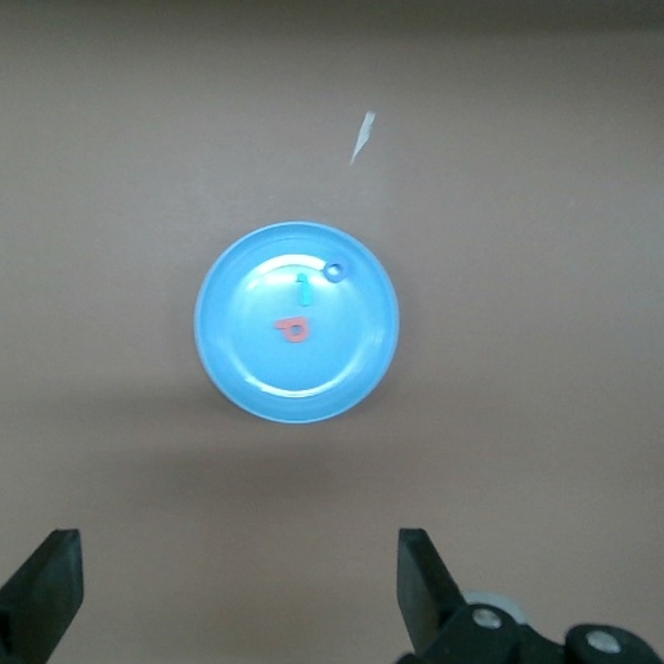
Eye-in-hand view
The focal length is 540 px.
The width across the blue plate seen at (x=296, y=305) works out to 19.8 cm.
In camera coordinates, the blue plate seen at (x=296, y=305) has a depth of 54.1 cm.
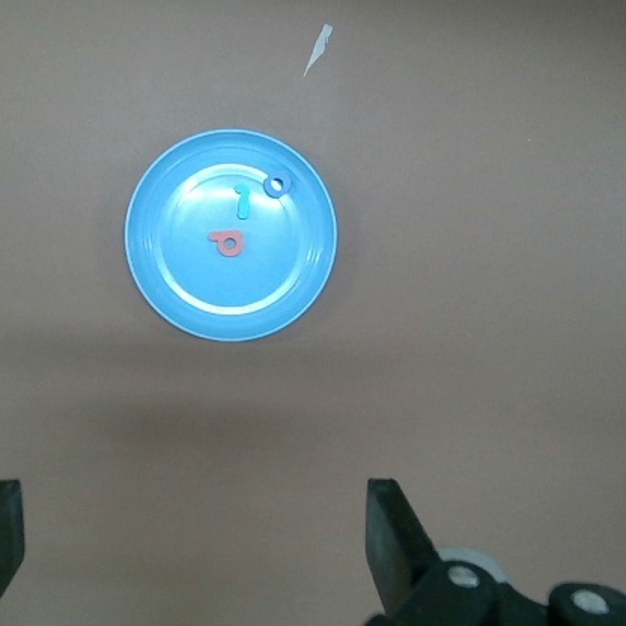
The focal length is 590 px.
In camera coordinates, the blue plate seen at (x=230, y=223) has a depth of 56.1 cm.
